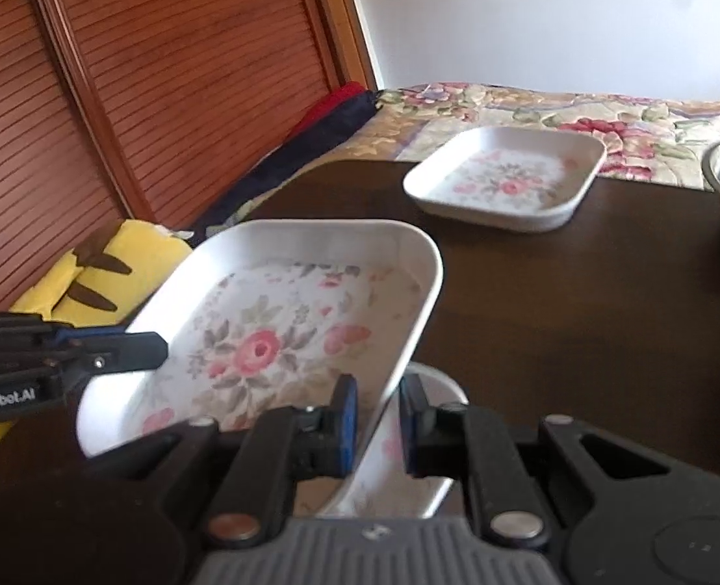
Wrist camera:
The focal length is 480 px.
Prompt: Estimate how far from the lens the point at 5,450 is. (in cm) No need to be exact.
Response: 30 cm

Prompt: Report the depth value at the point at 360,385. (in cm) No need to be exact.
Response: 17 cm

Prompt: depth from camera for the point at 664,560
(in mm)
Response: 44 mm

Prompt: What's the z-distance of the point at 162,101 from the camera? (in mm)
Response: 876 mm

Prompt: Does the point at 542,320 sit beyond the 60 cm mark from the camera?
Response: no

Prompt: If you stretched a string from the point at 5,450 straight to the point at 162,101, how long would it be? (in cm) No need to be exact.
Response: 78 cm

